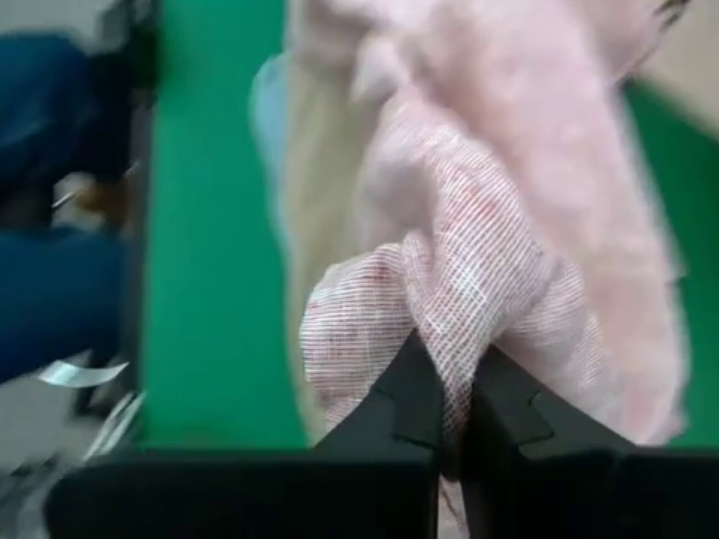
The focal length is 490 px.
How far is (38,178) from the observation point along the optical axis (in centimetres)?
70.4

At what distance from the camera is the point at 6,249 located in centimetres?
64.9

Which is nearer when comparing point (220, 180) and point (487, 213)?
point (487, 213)

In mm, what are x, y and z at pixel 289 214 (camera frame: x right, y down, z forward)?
(-48, -38, 345)

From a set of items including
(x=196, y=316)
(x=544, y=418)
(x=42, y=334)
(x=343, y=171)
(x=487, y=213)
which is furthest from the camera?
(x=42, y=334)

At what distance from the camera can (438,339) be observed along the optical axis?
3.30 inches

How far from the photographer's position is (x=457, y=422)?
0.083m

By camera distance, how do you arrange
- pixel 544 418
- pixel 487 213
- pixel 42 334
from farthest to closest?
pixel 42 334
pixel 487 213
pixel 544 418

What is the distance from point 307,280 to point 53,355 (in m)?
0.500

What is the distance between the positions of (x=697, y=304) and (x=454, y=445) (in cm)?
38.3

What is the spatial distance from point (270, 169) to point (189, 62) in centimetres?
13.9

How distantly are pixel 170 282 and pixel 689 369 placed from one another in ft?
1.458

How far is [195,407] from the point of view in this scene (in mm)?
433

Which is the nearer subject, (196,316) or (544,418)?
(544,418)

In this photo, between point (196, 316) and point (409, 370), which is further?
point (196, 316)

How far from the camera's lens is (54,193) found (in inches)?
28.78

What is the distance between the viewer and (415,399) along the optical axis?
6.9cm

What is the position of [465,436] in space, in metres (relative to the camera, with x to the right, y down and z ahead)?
(0.019, 0.030, 0.085)

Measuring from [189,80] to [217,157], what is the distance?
85 mm

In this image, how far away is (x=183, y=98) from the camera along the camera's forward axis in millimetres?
474

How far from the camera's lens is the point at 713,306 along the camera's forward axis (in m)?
0.367

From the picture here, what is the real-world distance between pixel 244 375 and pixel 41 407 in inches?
50.79

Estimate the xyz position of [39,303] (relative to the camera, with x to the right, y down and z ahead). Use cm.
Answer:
(-39.6, 4.2, 63.5)
